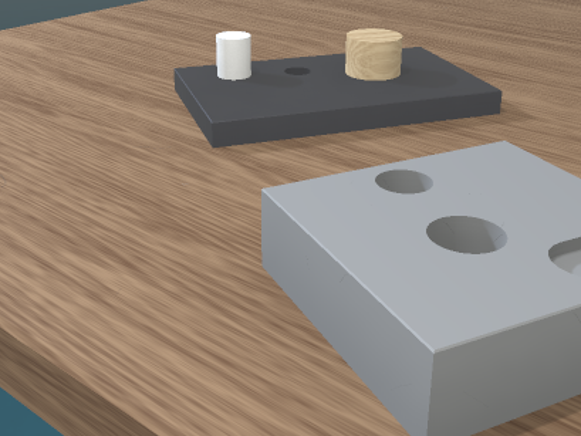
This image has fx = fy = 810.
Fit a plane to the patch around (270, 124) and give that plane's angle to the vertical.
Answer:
1 deg
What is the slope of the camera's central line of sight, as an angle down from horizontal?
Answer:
27 deg
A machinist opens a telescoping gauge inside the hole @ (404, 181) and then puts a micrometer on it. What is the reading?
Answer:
2.0 centimeters
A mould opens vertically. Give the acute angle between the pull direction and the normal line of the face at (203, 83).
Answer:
0 deg
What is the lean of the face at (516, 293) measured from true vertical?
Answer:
90 deg
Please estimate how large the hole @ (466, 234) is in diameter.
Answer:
2.4 centimeters
